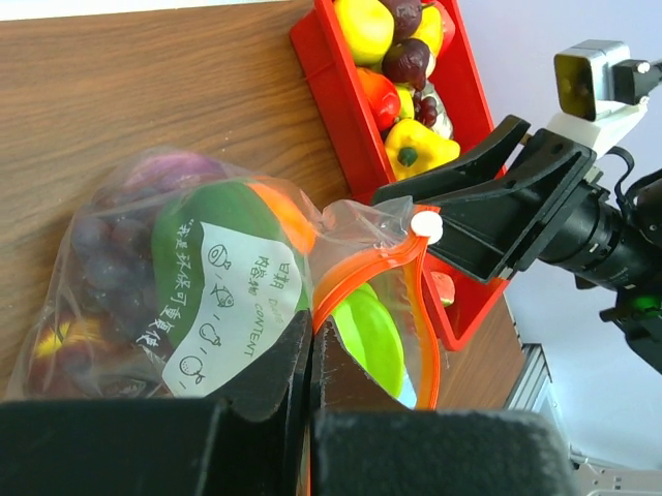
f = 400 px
Q1. If I drew a straight line from point (448, 69) to point (524, 27), how long would it be? Report lengths in centimeters. No need to be exact. Write numbers in words.
A1. Thirteen centimetres

Q2. i need the depth for point (397, 126)
Report lengths in centimeters. No need to be exact. Write numbers in words.
A2. Forty-three centimetres

Q3. Would you say point (573, 393) sits under 40 centimetres away from the camera?
A3. No

Q4. How far does point (54, 22) lie from the point of view of this shot? Report lengths in centimeters. No need to be exact. Write numbers in words.
A4. Thirty centimetres

Q5. Which is the closer of the two, point (448, 69) or point (364, 62)?
A5. Point (364, 62)

Q6. the depth at point (611, 162)? Report lengths in centimeters. No need to be exact. Write numbers in words.
A6. Sixty-one centimetres

Q7. From the viewpoint of this shot, is point (524, 27) under 30 centimetres away?
A7. No

Q8. What's the straight distance from point (397, 126) over to point (611, 162)? Report lengths in centimeters. No need to be exact. Write numbers in words.
A8. Forty centimetres

